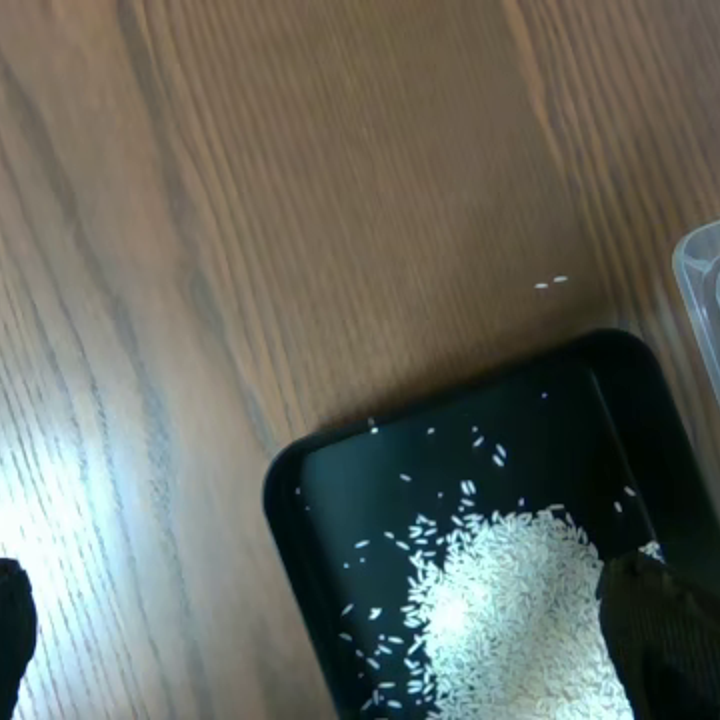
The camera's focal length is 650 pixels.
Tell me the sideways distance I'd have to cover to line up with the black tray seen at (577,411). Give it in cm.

right: 13.2

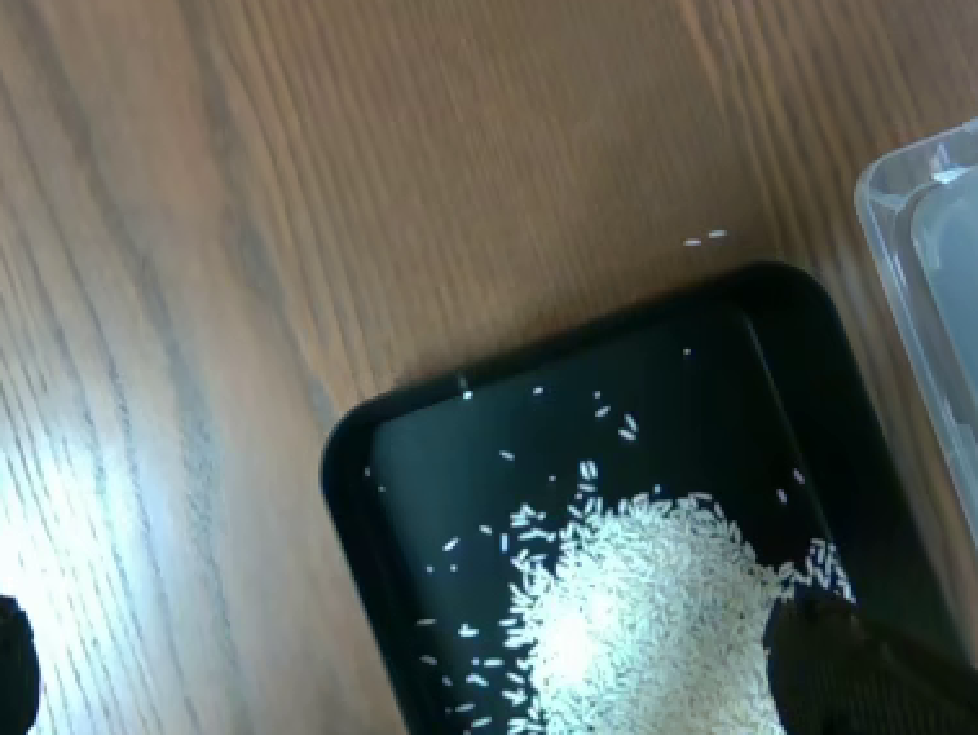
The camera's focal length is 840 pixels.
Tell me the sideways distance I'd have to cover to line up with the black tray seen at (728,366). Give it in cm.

right: 12.8

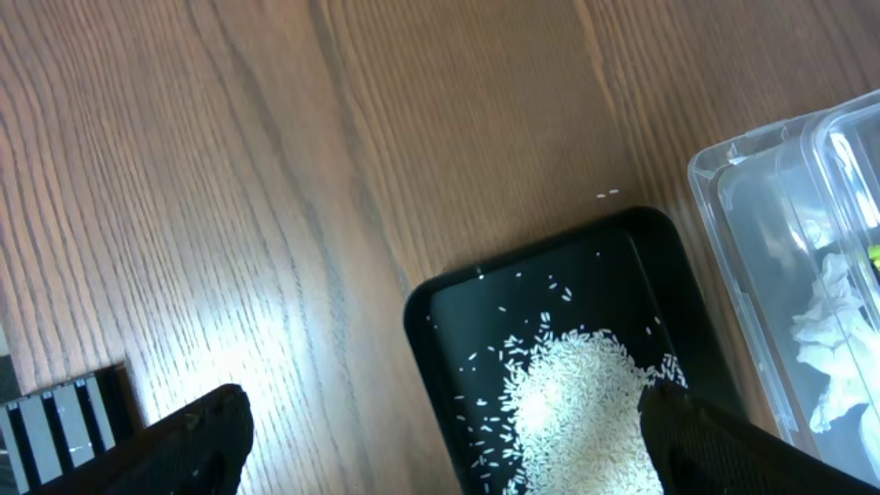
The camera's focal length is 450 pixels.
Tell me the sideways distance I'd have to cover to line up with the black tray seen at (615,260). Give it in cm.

right: 12.5

